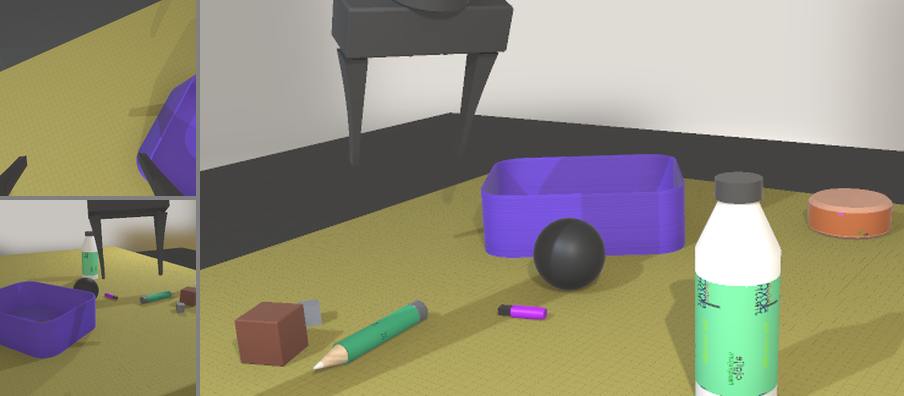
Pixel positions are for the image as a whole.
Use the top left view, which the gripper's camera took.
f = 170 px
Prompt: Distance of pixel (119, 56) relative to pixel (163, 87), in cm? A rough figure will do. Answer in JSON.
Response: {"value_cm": 9}

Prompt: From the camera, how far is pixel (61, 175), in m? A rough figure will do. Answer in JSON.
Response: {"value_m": 0.26}

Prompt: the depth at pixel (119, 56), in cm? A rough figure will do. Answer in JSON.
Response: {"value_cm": 30}

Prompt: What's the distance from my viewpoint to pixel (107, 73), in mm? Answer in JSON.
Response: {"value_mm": 294}

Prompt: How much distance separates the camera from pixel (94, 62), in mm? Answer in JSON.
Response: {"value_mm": 299}

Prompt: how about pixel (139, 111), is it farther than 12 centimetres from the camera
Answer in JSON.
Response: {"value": true}

